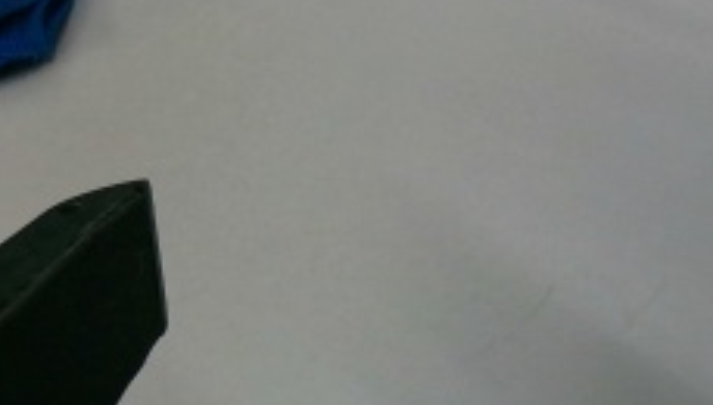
- the spot at pixel (250, 179) depth value: 200 millimeters
- measured depth of the spot at pixel (291, 38): 233 millimeters
- the spot at pixel (393, 70) depth: 210 millimeters
